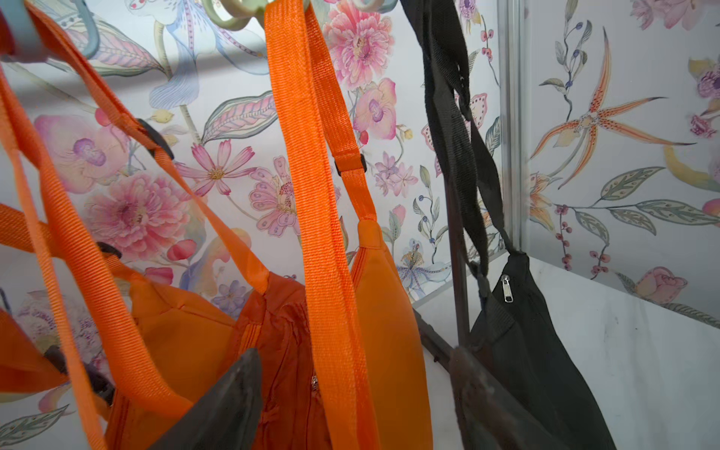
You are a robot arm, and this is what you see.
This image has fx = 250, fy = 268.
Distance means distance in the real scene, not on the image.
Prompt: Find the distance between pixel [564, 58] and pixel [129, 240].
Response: roughly 745mm

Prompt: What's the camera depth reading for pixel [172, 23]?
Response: roughly 311mm

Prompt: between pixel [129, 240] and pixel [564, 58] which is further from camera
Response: pixel [564, 58]

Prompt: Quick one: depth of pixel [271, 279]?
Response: roughly 264mm

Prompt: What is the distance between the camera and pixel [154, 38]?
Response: roughly 306mm

